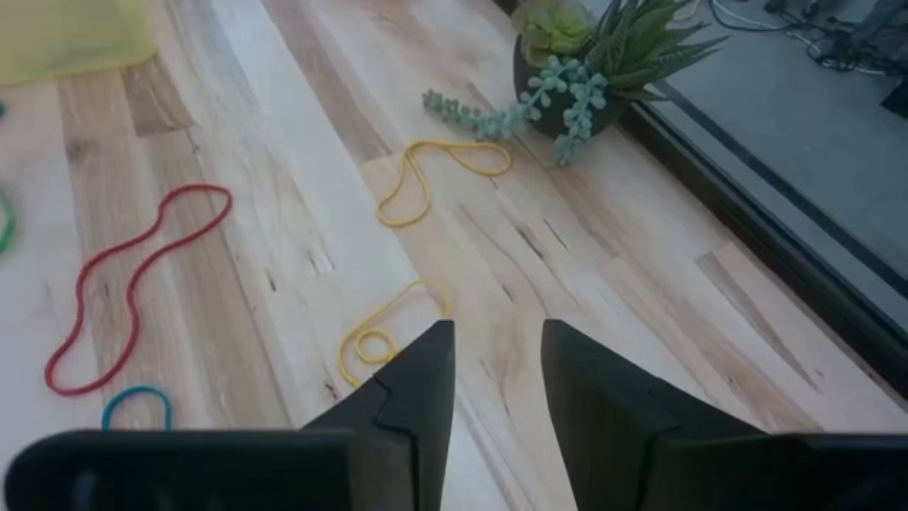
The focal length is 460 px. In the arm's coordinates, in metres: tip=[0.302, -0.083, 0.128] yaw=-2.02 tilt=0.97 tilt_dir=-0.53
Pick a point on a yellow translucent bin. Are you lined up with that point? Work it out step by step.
Yellow translucent bin: at (64, 36)
Going straight down, the gripper lands at: (442, 464)
Offset right in the picture ≈ -0.284 m
Offset up in the picture ≈ 0.274 m
Picture right, in the arm's axes = (cos(yaw), sin(yaw)) = (cos(-2.02), sin(-2.02)) = (-0.434, -0.901)
Picture up, in the arm's axes = (-sin(yaw), cos(yaw)) = (0.901, -0.434)
Move = offset right · picture right + offset up · picture up = -0.284 · (-0.434, -0.901) + 0.274 · (0.901, -0.434) = (0.370, 0.137) m
New position = tip + move = (0.302, -0.083) + (0.370, 0.137) = (0.672, 0.054) m
Distance to move = √(0.370² + 0.137²) = 0.395 m
Lined up (within 0.02 m)? 0.395 ≥ 0.02, so no
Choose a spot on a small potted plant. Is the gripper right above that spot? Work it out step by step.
Small potted plant: at (588, 63)
Going straight down, the gripper lands at: (442, 464)
Offset right in the picture ≈ 0.088 m
Offset up in the picture ≈ 0.242 m
Picture right, in the arm's axes = (cos(yaw), sin(yaw)) = (cos(-2.02), sin(-2.02)) = (-0.434, -0.901)
Picture up, in the arm's axes = (-sin(yaw), cos(yaw)) = (0.901, -0.434)
Move = offset right · picture right + offset up · picture up = 0.088 · (-0.434, -0.901) + 0.242 · (0.901, -0.434) = (0.180, -0.184) m
New position = tip + move = (0.302, -0.083) + (0.180, -0.184) = (0.482, -0.267) m
Distance to move = √(0.180² + (-0.184)²) = 0.257 m
Lined up (within 0.02 m)? 0.257 ≥ 0.02, so no
